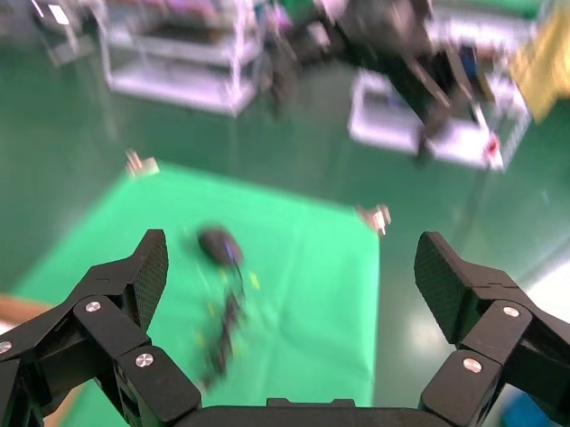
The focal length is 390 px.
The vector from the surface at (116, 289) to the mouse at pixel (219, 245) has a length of 61cm.
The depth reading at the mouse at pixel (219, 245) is 72cm.
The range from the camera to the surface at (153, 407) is 7cm.
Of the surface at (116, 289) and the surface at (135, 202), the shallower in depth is the surface at (116, 289).
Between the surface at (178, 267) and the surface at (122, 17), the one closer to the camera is the surface at (178, 267).
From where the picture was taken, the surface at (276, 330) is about 63cm away.
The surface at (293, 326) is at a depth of 64cm.
